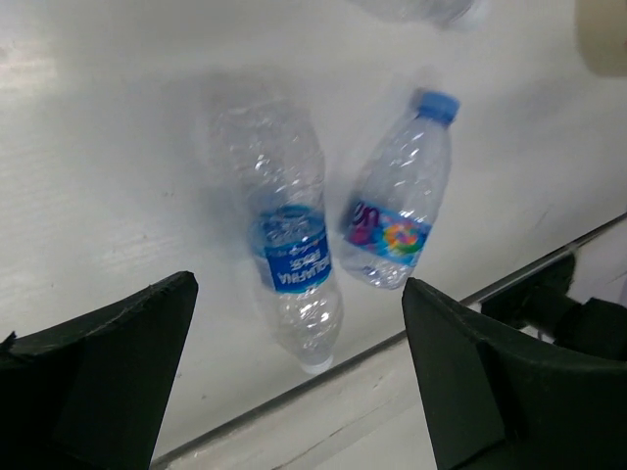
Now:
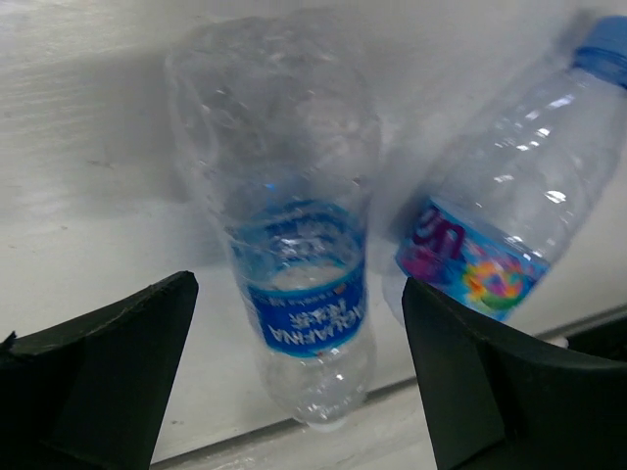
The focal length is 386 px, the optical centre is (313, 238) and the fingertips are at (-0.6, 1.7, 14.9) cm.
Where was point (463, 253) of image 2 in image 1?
[381, 222]
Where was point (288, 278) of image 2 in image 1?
[287, 240]
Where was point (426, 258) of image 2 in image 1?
[361, 231]
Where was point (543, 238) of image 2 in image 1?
[423, 210]
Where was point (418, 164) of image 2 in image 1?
[348, 180]
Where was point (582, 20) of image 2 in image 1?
[418, 92]
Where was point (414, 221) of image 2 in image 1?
[352, 214]
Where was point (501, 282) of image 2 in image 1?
[405, 235]
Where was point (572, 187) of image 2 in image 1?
[433, 181]
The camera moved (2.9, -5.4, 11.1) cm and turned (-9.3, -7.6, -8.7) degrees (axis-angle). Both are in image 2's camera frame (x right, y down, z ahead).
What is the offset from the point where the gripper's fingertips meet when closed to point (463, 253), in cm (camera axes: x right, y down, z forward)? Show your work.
In image 1: (381, 222)
Lens distortion: small
Corrected for the turn = (381, 222) rotated by (9.3, 7.6, 8.7) degrees = (444, 172)
Parallax in y = 172 - 253 = -81 px
Pixels from centre = 172 - 238 = -66 px
Depth = (focal length * move down - pixels from centre * move ahead) / parallax = (386 * (-5.4) - (-66) * 11.1) / (-81) = (-2084.4 - (-732.6)) / (-81) = -1351.8 / (-81) = 16.7 cm
Right of the camera = (x - centre x) * depth / focal length = (463 - 313) * 16.7 / 386 = 6.5 cm
Down from the camera = (y - centre y) * depth / focal length = (253 - 238) * 16.7 / 386 = 0.6 cm
Offset = (right, down, depth) - fingertips = (6.5, 0.6, 16.7) - (-0.6, 1.7, 14.9) = (7.1, -1.1, 1.8) cm
Between the fingers? no
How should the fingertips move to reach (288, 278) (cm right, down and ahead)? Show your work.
In image 1: (287, 240)
Lens distortion: small
Corrected for the turn = (287, 240) rotated by (9.3, 7.6, 8.7) degrees = (343, 177)
Parallax in y = 177 - 278 = -101 px
Pixels from centre = 177 - 238 = -61 px
Depth = (focal length * move down - pixels from centre * move ahead) / parallax = (386 * (-5.4) - (-61) * 11.1) / (-101) = (-2084.4 - (-677.1)) / (-101) = -1407.3 / (-101) = 13.9 cm
Right of the camera = (x - centre x) * depth / focal length = (288 - 313) * 13.9 / 386 = -0.9 cm
Down from the camera = (y - centre y) * depth / focal length = (278 - 238) * 13.9 / 386 = 1.4 cm
Offset = (right, down, depth) - fingertips = (-0.9, 1.4, 13.9) - (-0.6, 1.7, 14.9) = (-0.3, -0.3, -1.0) cm
Between the fingers? yes
